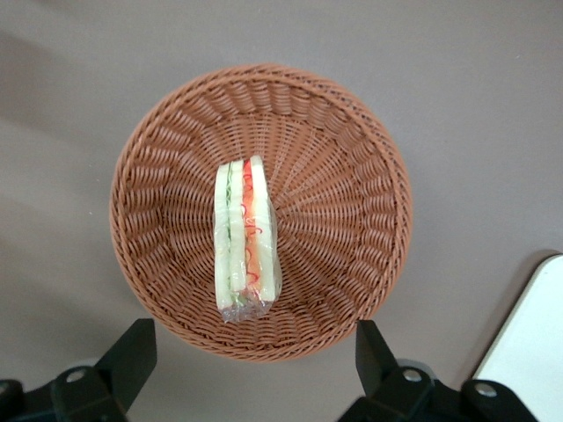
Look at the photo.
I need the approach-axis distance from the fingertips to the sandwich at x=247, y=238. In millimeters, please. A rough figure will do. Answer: about 126 millimeters
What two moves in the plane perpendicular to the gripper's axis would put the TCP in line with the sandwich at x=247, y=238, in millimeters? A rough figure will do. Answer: 17 millimeters to the left; 12 millimeters up
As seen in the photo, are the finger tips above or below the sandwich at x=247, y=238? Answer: below
